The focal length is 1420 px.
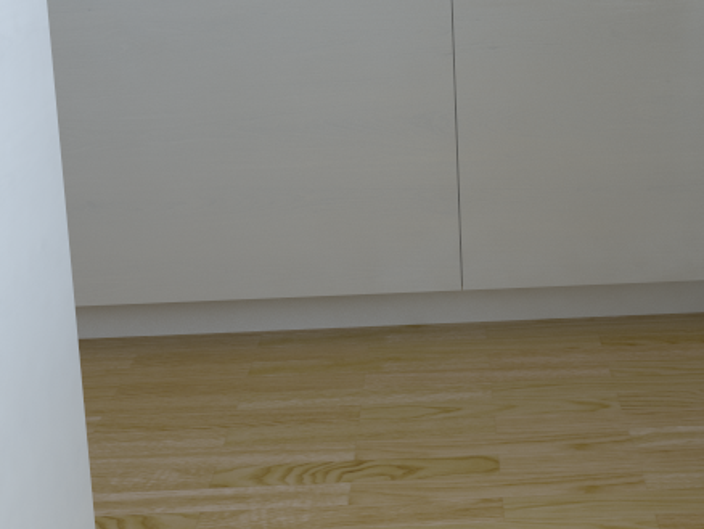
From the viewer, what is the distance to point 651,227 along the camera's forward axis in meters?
2.77

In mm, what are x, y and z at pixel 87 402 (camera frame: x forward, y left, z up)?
(2675, 472, -244)

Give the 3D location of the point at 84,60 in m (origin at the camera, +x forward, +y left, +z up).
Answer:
(2.74, 0.51, 0.39)

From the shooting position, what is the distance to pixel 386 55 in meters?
2.70

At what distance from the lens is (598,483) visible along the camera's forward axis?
2219 millimetres

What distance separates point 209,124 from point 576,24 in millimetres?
728

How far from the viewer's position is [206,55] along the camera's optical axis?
2.72m

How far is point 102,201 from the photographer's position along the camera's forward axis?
2.82 metres

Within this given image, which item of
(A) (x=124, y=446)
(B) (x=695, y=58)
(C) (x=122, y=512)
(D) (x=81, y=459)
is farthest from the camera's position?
(B) (x=695, y=58)

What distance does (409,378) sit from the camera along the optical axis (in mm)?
2679

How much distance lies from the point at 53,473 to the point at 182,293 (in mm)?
1361

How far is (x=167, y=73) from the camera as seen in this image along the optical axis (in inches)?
108

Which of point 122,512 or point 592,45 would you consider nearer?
point 122,512

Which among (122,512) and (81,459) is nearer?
(81,459)

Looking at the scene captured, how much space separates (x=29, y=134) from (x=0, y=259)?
0.15m

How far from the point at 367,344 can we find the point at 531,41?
684mm

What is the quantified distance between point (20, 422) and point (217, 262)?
1.45m

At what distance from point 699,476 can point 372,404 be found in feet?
2.05

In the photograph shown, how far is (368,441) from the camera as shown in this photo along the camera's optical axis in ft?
7.96

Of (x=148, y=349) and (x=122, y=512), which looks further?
(x=148, y=349)

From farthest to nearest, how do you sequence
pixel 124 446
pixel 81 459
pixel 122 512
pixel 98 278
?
pixel 98 278, pixel 124 446, pixel 122 512, pixel 81 459

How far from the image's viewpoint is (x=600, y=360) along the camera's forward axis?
2.70m

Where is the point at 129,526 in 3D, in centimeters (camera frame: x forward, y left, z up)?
(221, 32, -38)
